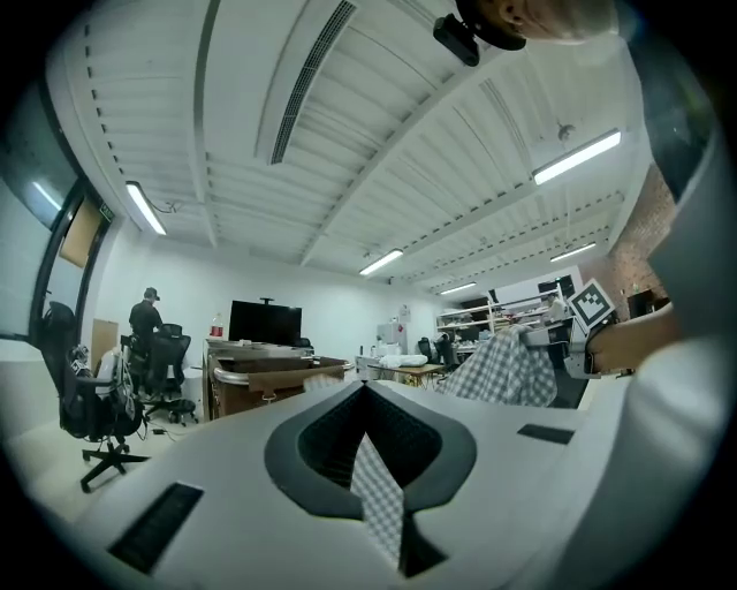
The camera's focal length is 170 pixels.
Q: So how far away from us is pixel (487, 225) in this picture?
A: 2.676 metres
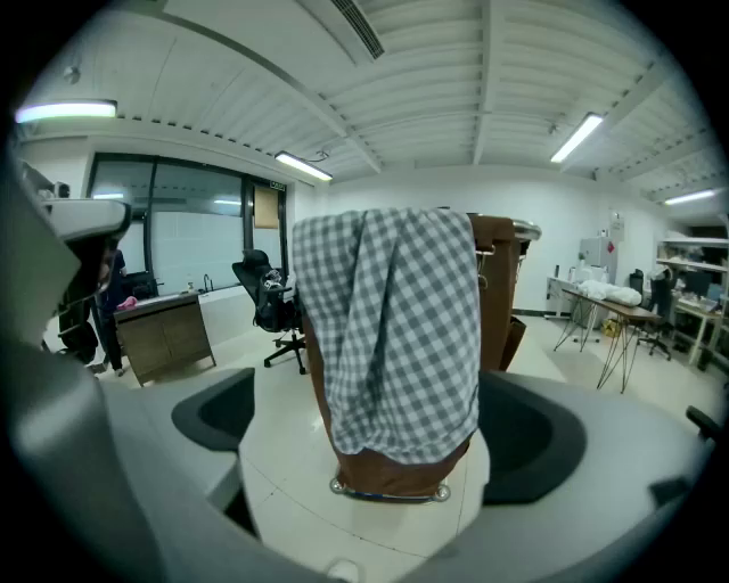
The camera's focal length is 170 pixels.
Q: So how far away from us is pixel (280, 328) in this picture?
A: 1.368 metres
